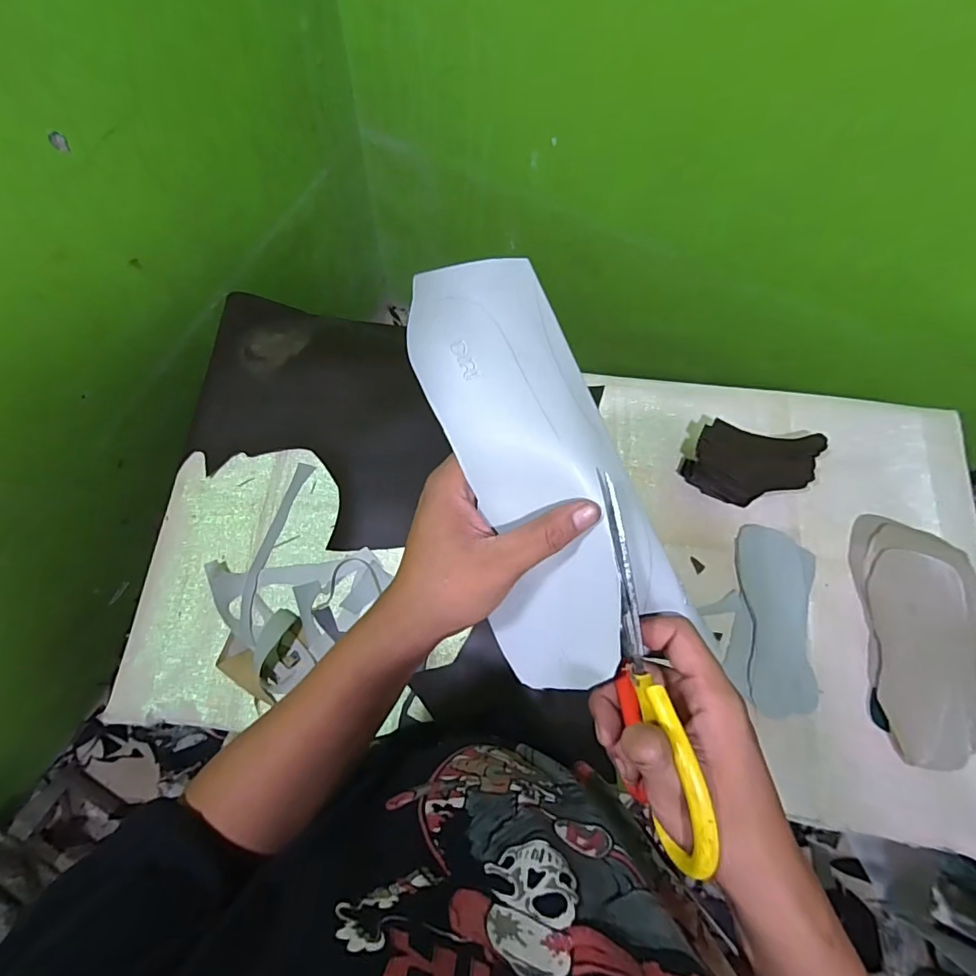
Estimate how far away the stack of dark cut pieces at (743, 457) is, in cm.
75.3
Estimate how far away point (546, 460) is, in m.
0.282
